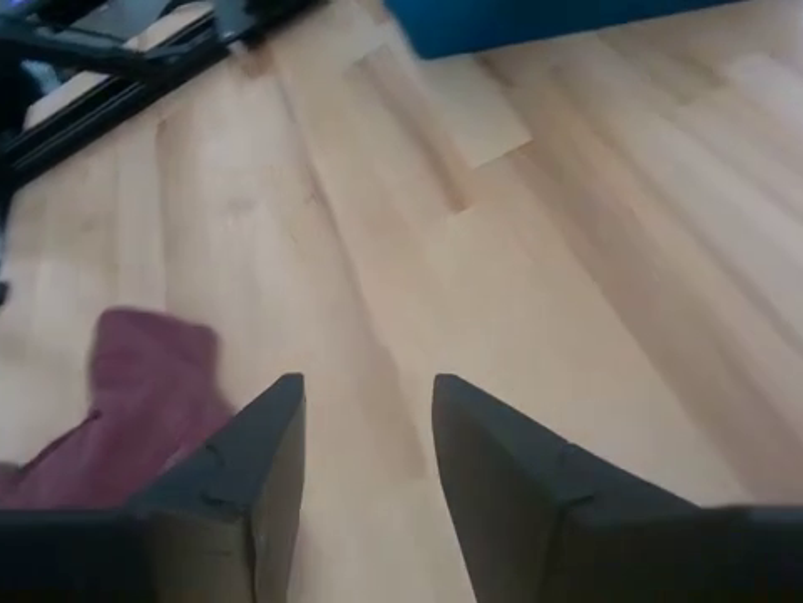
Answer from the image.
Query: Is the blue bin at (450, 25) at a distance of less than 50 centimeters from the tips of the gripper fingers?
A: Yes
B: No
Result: A
